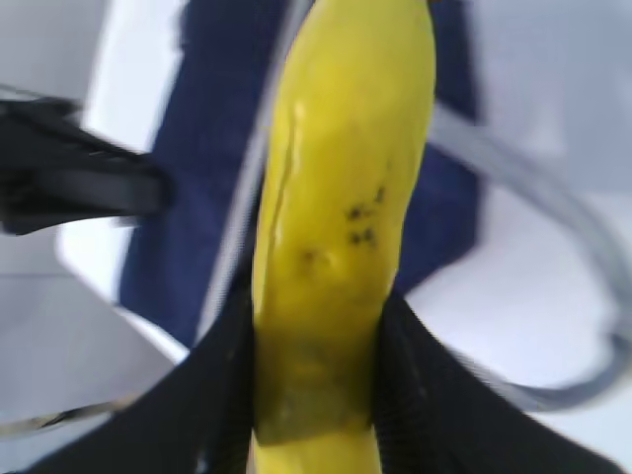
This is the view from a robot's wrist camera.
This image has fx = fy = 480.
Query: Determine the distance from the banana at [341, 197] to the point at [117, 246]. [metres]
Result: 0.620 m.
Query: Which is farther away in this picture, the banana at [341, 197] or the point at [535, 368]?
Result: The point at [535, 368].
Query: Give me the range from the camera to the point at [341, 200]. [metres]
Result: 0.095 m.
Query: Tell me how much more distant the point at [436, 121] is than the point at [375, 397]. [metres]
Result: 0.245 m.
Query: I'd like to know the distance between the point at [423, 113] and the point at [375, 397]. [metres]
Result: 0.061 m.
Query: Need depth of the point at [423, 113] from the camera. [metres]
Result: 0.098 m.
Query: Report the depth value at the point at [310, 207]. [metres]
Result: 0.095 m.
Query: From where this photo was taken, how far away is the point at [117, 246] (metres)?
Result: 0.650 m.
